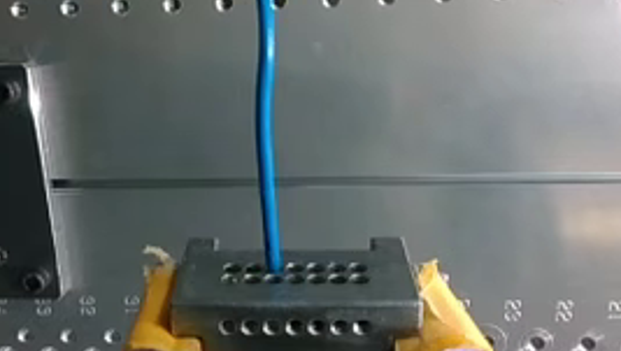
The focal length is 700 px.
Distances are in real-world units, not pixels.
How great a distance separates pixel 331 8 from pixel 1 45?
130 millimetres

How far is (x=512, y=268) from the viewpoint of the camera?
0.283 m

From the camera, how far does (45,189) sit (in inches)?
11.15

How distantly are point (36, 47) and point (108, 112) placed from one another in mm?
37

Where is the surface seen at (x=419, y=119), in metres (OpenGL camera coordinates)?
(0.042, 0.021, -0.269)

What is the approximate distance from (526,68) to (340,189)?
82mm

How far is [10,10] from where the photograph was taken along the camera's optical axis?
0.878 ft

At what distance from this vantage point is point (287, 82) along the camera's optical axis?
268 millimetres

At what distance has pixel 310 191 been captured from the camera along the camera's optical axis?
280 millimetres

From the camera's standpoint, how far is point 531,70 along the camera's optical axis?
26.1 centimetres

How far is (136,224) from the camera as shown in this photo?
0.289 metres

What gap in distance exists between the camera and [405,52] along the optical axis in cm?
26.2

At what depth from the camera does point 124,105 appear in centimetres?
27.6

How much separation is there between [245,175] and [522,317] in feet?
0.415

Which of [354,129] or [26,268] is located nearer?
[354,129]

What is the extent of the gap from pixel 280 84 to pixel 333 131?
2.7 centimetres

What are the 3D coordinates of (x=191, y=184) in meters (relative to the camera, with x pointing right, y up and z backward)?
(-0.048, -0.004, -0.283)

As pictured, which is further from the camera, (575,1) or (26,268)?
(26,268)

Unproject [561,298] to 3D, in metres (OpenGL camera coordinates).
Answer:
(0.100, -0.049, -0.285)
